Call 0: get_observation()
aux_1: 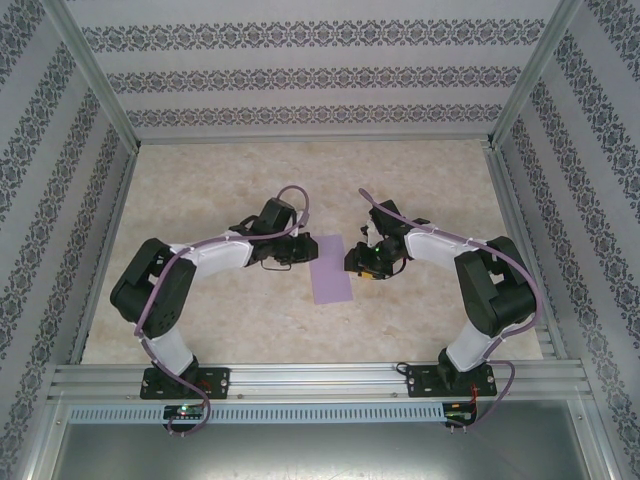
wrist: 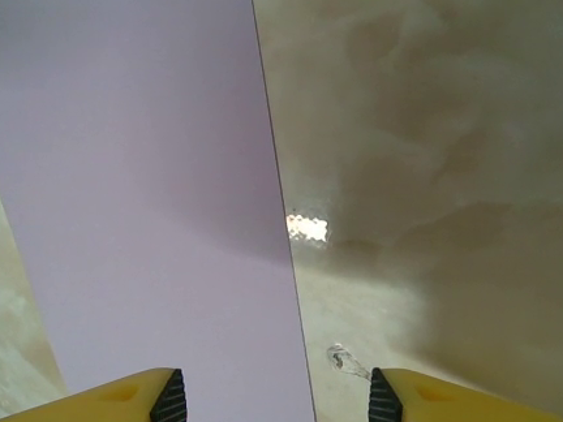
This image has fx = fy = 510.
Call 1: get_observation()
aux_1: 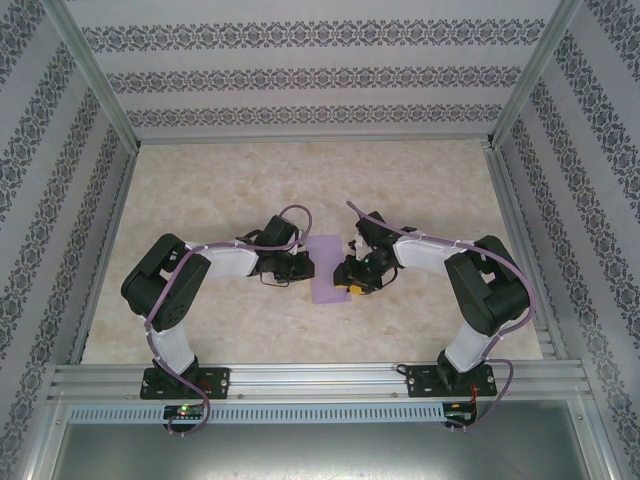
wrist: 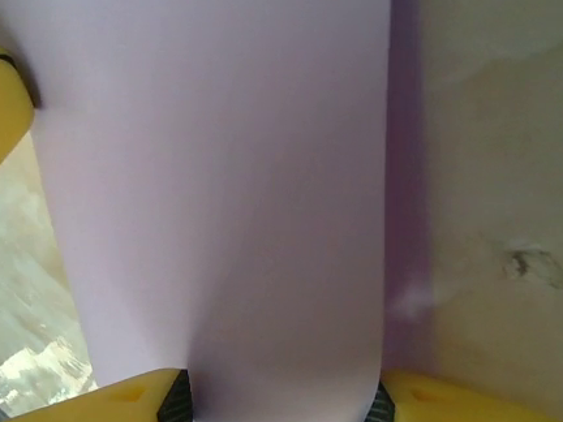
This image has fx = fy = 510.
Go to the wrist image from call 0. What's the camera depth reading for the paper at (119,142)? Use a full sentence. The paper at (119,142) has a depth from the camera of 123 millimetres.
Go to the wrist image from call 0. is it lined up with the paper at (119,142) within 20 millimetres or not no
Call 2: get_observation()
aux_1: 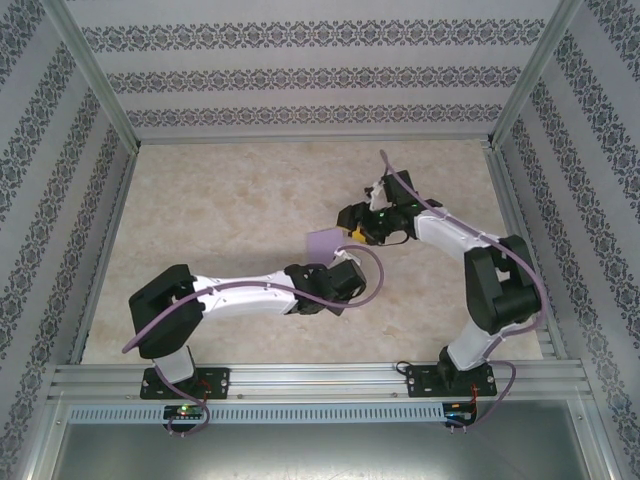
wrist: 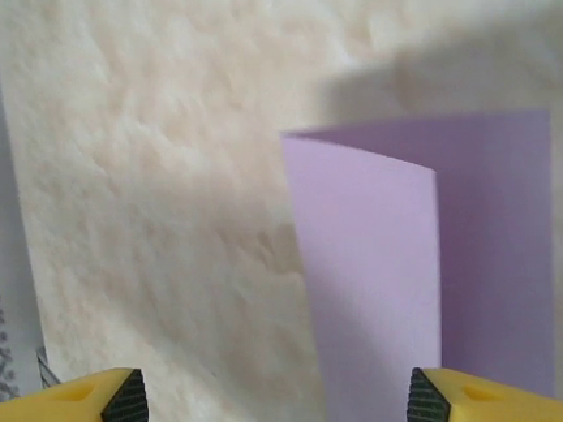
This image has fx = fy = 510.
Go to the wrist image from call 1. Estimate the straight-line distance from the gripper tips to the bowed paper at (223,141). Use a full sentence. The gap between the jaw tips and the bowed paper at (223,141) is about 47 millimetres.
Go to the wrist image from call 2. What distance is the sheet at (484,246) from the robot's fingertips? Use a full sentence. The gap between the jaw tips and the sheet at (484,246) is about 106 millimetres.
